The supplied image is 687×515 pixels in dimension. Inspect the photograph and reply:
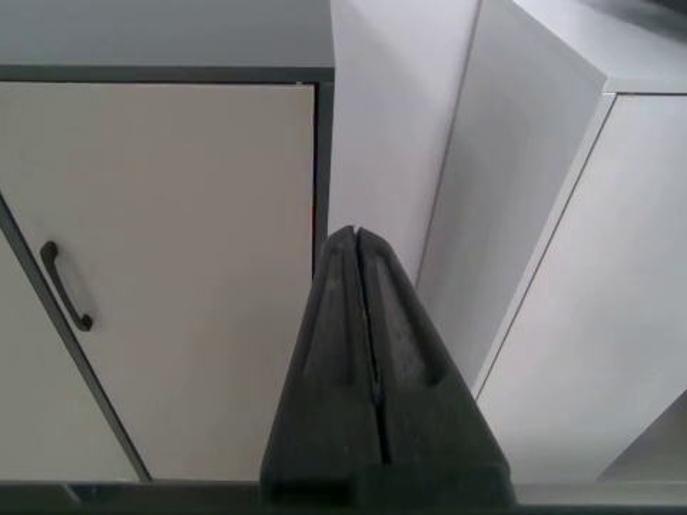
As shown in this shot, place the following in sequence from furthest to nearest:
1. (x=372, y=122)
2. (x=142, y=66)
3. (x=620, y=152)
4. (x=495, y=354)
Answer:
(x=372, y=122) > (x=495, y=354) > (x=620, y=152) > (x=142, y=66)

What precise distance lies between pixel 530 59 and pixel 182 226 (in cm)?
35.8

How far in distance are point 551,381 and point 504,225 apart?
0.732ft

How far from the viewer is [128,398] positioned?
0.579 metres

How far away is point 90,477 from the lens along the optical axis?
0.734m

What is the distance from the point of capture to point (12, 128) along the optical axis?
333 millimetres

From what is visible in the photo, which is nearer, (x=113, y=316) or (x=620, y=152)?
(x=620, y=152)

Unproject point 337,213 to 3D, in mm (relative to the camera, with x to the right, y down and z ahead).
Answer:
(-14, -72, 786)

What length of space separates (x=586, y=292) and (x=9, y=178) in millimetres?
532

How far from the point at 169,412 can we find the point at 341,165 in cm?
42.9

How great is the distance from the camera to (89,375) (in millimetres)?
540

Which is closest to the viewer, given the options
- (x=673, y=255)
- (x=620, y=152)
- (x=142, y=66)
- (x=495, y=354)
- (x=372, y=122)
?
(x=142, y=66)

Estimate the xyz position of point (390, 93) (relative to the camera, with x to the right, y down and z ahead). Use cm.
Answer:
(6.1, -22.3, 65.0)

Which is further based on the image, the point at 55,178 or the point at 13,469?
the point at 13,469

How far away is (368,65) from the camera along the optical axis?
62.3 centimetres

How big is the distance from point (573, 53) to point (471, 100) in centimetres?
23.6

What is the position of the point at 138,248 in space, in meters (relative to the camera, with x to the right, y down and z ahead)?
(-0.184, -0.008, 0.409)

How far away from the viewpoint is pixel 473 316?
23.80 inches

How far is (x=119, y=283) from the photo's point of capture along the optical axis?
1.443 ft

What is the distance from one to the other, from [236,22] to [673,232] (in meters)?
0.409

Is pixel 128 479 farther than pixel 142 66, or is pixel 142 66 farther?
pixel 128 479

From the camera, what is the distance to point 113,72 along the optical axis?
12.06 inches

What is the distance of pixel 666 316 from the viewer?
51.9 centimetres
